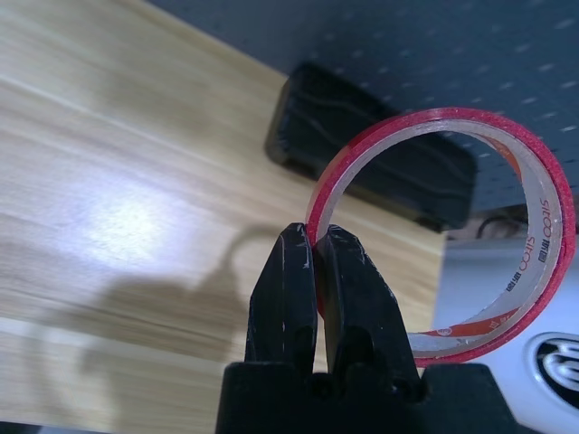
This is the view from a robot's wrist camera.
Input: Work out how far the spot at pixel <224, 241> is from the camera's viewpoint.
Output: 0.277 metres
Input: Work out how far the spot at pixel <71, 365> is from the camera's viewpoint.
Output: 0.228 metres
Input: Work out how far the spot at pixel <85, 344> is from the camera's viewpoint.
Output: 0.233 metres
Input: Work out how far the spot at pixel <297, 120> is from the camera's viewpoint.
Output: 0.266 metres
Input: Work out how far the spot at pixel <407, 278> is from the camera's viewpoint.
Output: 0.340 metres
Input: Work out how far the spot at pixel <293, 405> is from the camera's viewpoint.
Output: 0.058 metres
